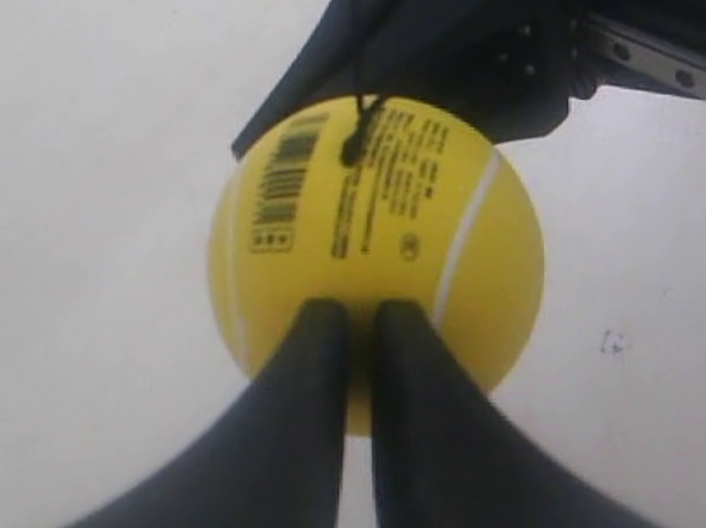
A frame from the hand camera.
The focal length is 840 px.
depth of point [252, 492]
70 mm
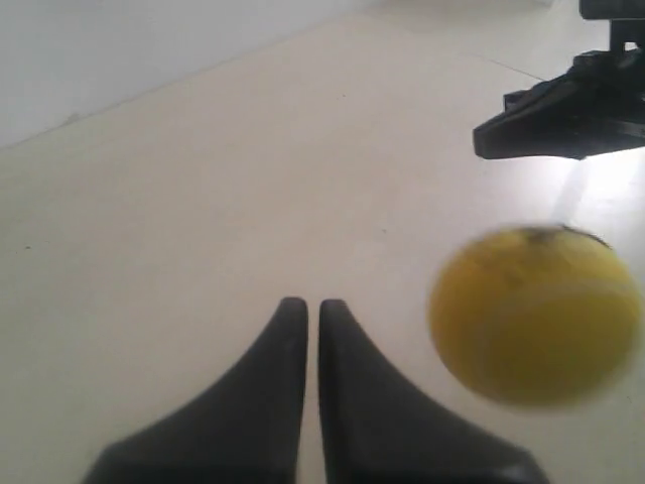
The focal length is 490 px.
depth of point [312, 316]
103 mm
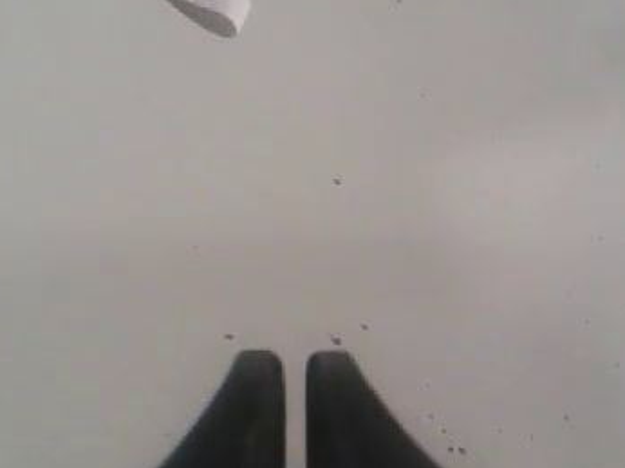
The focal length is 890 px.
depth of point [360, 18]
779 mm
